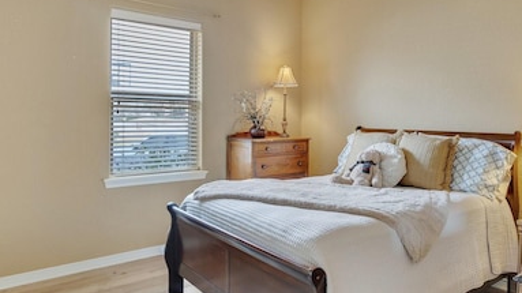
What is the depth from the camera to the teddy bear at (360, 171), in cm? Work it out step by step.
Edge pixels: (333, 178), (382, 178)
Actual size across the line of sight ≈ 36.5 cm
Size in the image = 382 − 333 = 49 px
Focal length ≈ 390 px
Depth = focal length × actual size ÷ size in the image = 390 × 36.5 ÷ 49 = 290.5 cm
